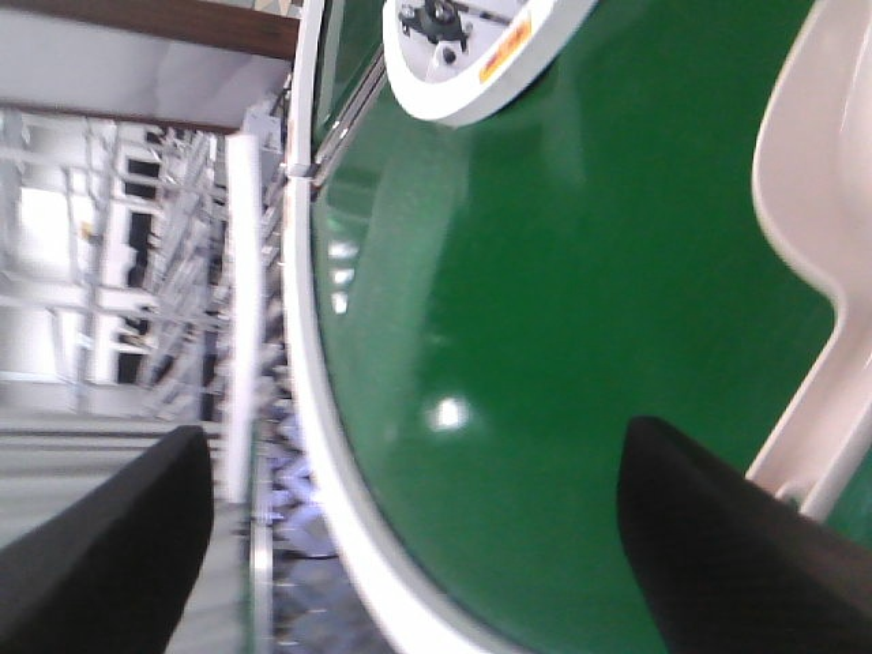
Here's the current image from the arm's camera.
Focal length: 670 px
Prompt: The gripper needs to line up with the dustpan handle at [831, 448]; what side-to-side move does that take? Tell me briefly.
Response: It's 0.160 meters to the right.

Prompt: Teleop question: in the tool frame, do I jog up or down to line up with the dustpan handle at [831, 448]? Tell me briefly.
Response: You'd move down.

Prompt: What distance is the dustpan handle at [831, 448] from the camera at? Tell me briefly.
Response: It's 0.261 meters away.

